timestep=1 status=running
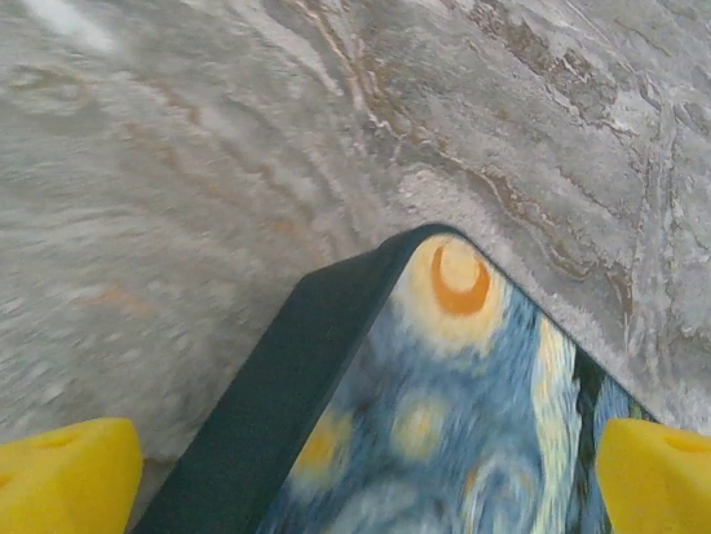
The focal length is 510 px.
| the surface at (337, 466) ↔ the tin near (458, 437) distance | 0.03 m |
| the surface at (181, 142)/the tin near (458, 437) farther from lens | the surface at (181, 142) |
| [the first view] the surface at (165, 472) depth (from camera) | 0.16 m |
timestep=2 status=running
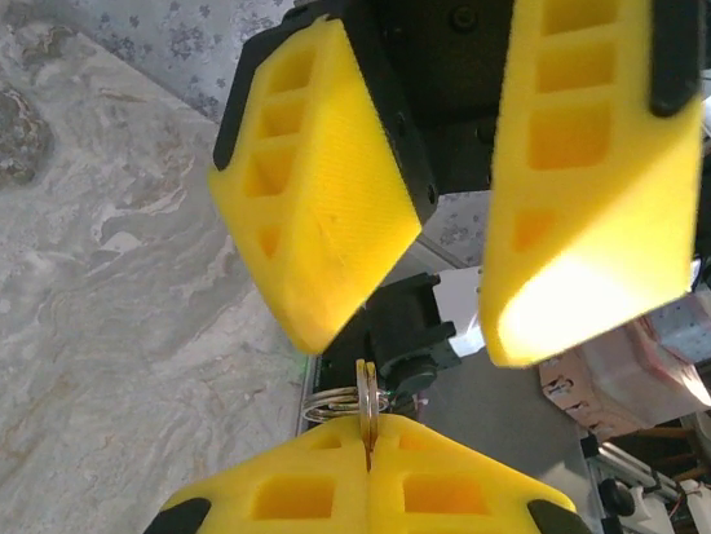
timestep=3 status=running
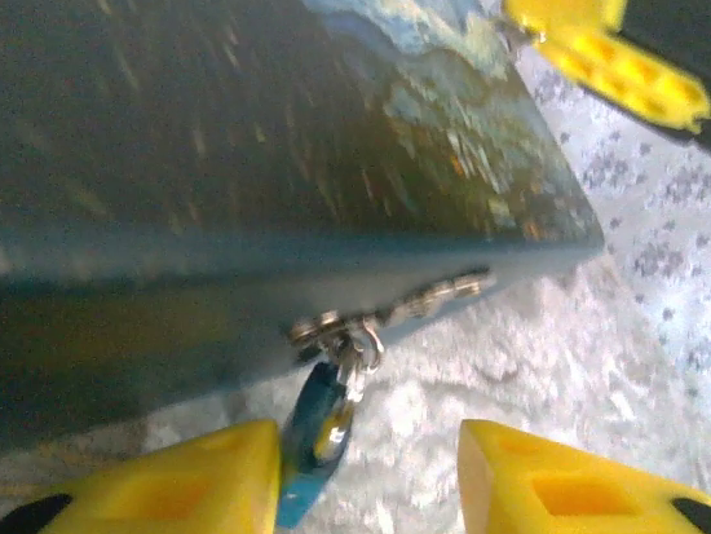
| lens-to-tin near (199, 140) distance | 0.05 m |
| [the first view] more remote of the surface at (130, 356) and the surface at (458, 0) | the surface at (458, 0) |
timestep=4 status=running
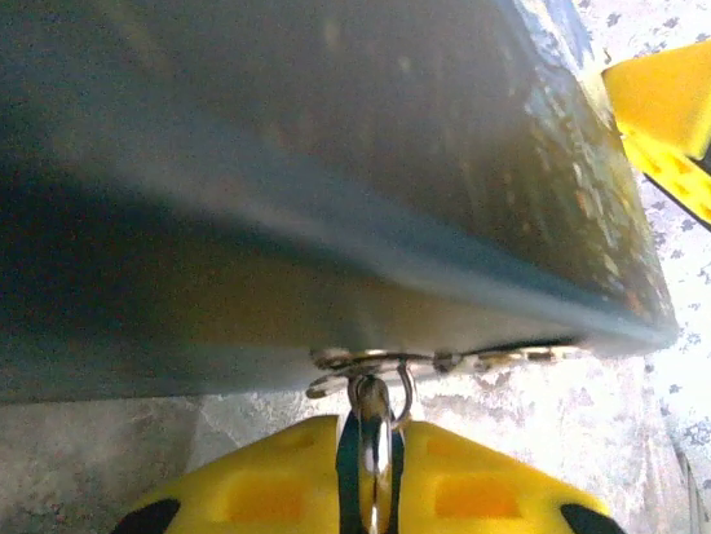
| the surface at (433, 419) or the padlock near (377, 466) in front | the padlock near (377, 466) |
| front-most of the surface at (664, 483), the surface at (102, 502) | the surface at (102, 502) |
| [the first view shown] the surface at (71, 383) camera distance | 0.15 m |
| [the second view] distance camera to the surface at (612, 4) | 0.07 m |
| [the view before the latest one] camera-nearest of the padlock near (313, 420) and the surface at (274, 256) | the surface at (274, 256) |
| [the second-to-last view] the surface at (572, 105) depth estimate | 0.59 m |
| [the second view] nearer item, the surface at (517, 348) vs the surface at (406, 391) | the surface at (517, 348) |
